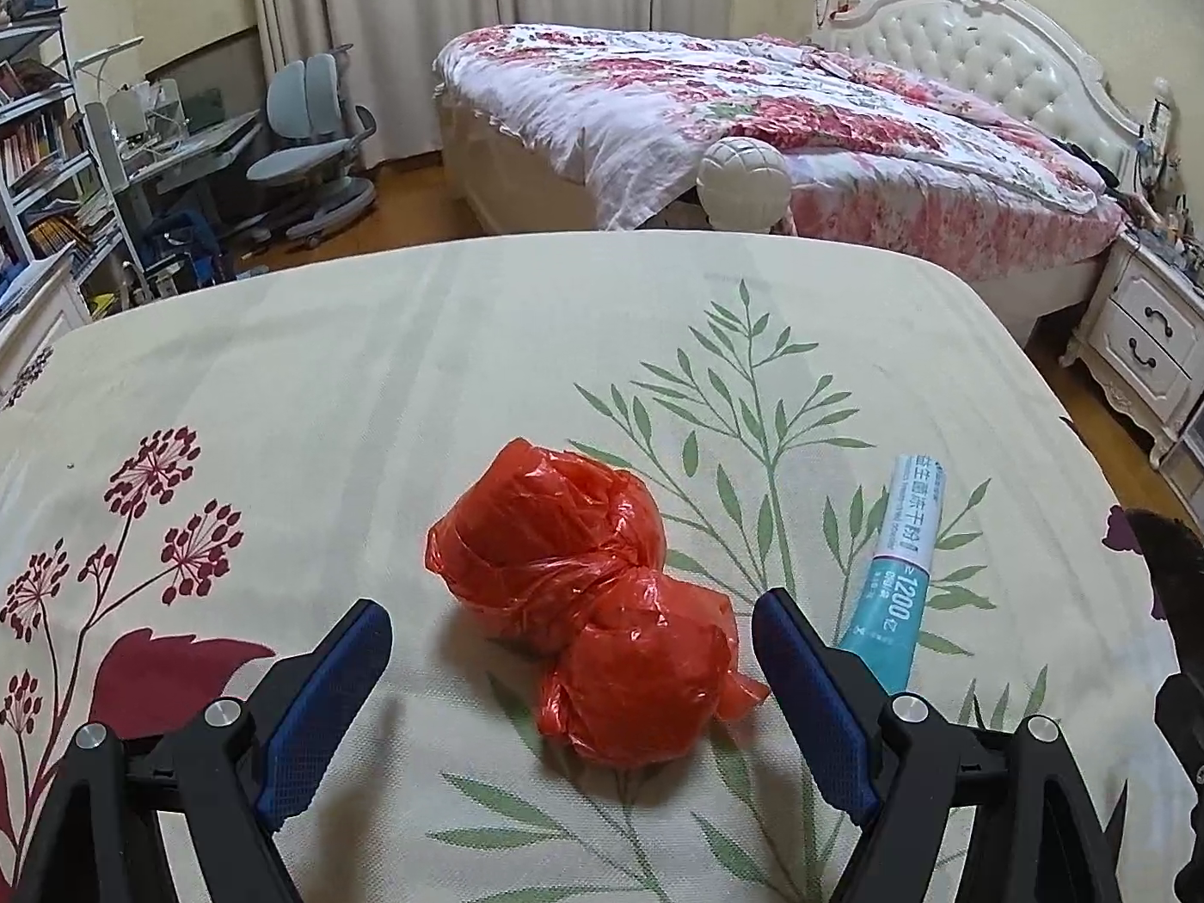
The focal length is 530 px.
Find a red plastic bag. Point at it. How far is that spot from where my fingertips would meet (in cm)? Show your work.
Where the fingertips would meet: pixel (564, 600), depth: about 13.1 cm
Red plastic bag: pixel (545, 527), depth: about 10.6 cm
Ahead = object depth - fingertip depth = 10.6 - 13.1 = -2.5 cm
Right of the fingertips: about -0.4 cm
Down from the fingertips: about -2.2 cm
Total distance = sqrt(ahead^2 + right^2 + down^2) = sqrt((-2.5)^2 + (-0.4)^2 + (-2.2)^2) = 3.4 cm
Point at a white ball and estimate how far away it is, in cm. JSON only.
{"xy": [741, 177], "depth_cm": 41.0}
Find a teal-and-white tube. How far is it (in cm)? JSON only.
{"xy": [885, 628], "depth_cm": 11.6}
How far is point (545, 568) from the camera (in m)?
0.107
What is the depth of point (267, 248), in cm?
184.5
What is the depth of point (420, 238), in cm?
173.1
